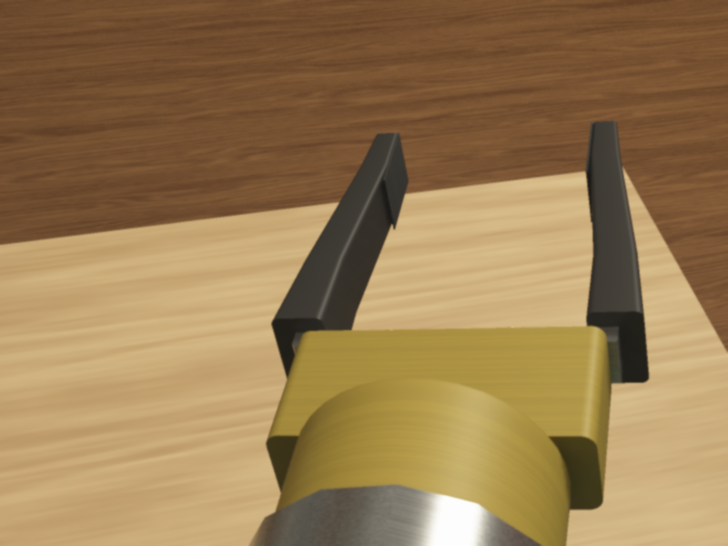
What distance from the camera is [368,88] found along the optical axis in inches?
88.18

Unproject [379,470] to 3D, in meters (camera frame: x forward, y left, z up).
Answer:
(0.318, -0.004, -0.044)

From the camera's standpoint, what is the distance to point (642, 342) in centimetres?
38.6

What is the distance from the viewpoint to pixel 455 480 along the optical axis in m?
0.316

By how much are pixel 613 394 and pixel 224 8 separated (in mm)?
1673

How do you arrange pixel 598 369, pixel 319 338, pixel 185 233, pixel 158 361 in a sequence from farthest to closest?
pixel 185 233, pixel 158 361, pixel 319 338, pixel 598 369

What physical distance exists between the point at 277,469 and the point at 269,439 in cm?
1.1

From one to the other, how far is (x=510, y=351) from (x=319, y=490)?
0.084 m

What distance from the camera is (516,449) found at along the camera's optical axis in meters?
0.332

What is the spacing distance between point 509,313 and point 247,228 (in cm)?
15.4

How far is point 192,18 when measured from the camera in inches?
90.00

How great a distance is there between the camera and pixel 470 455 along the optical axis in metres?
0.323

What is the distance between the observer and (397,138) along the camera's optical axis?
0.477 metres

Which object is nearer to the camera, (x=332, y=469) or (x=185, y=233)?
(x=332, y=469)

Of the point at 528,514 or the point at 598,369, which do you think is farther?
the point at 598,369

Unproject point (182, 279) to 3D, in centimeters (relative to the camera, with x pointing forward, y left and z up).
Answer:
(76.5, 9.8, -0.4)

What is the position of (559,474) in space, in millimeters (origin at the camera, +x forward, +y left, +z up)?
(343, -47, -49)

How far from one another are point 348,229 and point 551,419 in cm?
11.1

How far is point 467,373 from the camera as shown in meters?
0.372

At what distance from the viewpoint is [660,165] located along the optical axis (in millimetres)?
2225

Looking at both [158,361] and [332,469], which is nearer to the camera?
[332,469]

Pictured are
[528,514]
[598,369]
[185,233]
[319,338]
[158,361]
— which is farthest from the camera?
[185,233]

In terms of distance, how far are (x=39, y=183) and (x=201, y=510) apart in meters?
1.407
